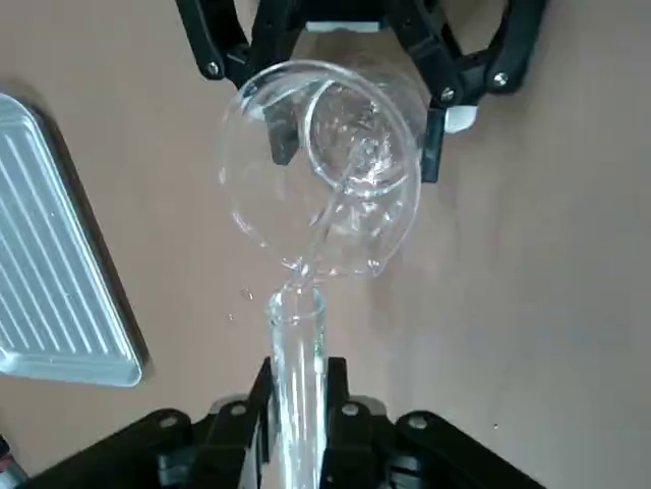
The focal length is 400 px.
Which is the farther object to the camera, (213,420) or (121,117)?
(121,117)

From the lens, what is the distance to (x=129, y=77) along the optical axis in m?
0.245

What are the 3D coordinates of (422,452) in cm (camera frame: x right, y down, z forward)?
(2.3, 4.8, 9.4)

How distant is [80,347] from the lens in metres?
0.372

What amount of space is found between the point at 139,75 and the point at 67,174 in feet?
0.341

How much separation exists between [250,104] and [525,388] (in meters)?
0.260

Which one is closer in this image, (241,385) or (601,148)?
(601,148)

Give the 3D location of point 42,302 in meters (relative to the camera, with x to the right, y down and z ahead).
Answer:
(-0.260, 0.047, 0.356)

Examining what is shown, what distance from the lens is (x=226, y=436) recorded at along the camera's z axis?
9.6 cm

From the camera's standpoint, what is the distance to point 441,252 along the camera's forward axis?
0.246 metres

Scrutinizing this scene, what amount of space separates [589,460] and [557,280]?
0.158m

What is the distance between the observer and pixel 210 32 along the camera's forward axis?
0.151 m

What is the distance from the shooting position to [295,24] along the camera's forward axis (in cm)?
14.5

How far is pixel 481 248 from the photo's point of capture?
239mm

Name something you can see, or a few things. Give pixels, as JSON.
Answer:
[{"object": "beaker", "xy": [323, 168]}]

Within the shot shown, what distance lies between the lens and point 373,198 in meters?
0.172

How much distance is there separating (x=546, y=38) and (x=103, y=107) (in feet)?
0.861

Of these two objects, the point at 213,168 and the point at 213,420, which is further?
the point at 213,168
